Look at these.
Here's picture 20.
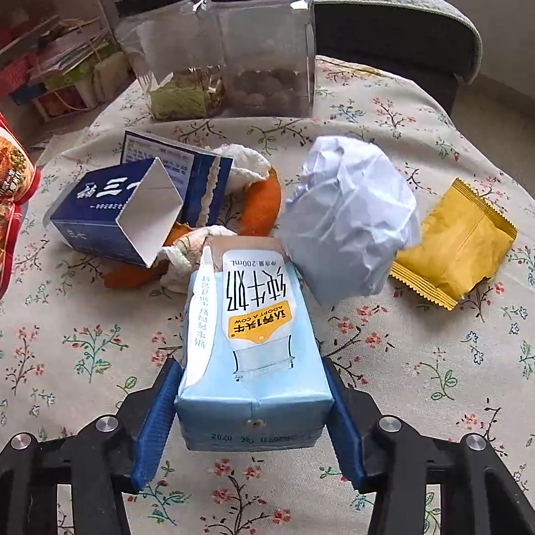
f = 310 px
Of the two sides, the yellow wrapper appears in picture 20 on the right.
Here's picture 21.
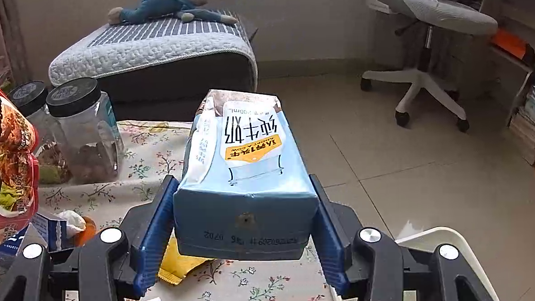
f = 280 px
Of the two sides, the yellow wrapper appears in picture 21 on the left.
